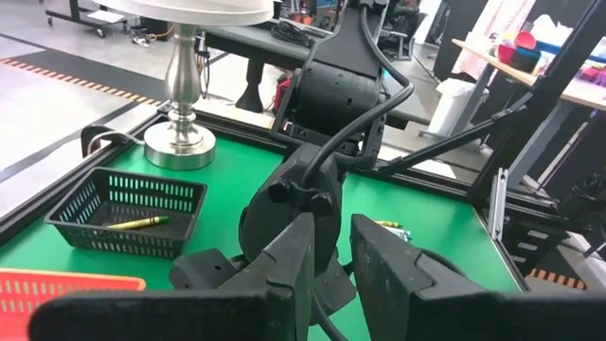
> Depth-wise, point column 154, row 181 or point column 26, row 22: which comes first?
point column 154, row 181
> From this vantage point, how far off is point column 228, row 112?
776 mm
> Distance, point column 446, row 116 to point column 567, row 17?
1218 mm
> Is point column 561, row 233 in excess of 300 mm from the lens?
yes
> depth check: point column 482, row 238 vs point column 567, row 17, which is farther
point column 567, row 17
